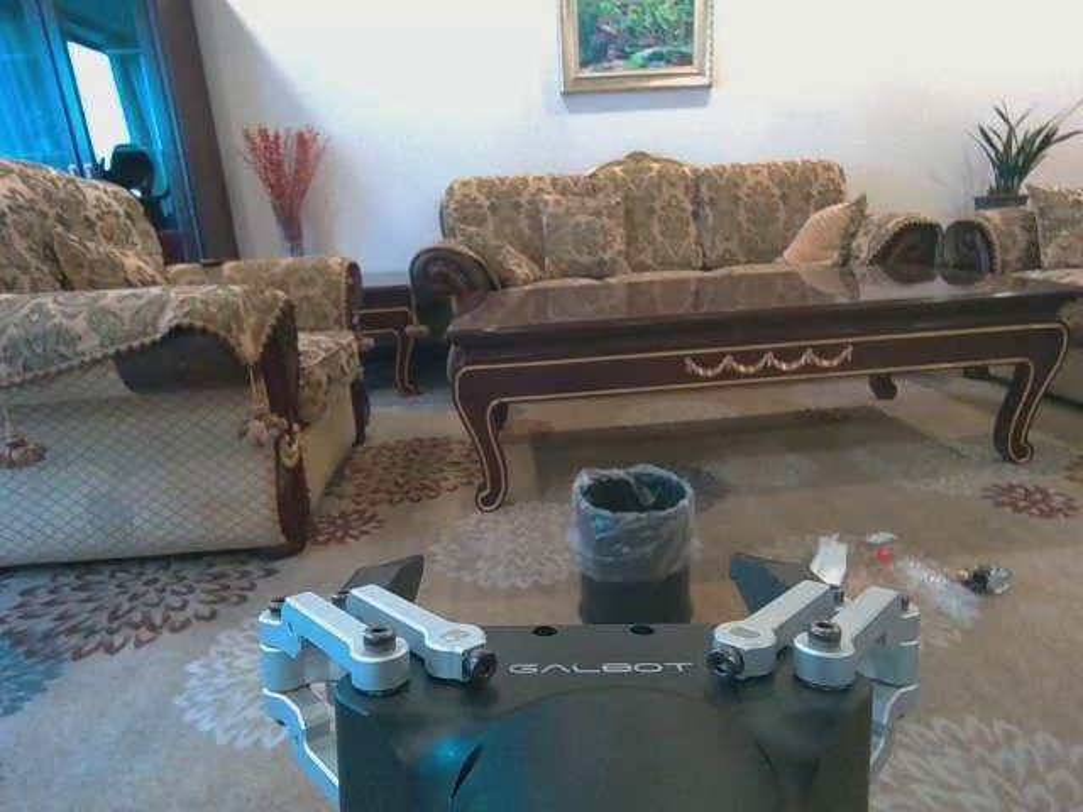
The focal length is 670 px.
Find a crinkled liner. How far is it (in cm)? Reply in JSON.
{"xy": [618, 545], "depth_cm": 120.3}
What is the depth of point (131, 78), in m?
3.044
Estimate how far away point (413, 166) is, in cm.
352.6
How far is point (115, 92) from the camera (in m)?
3.064
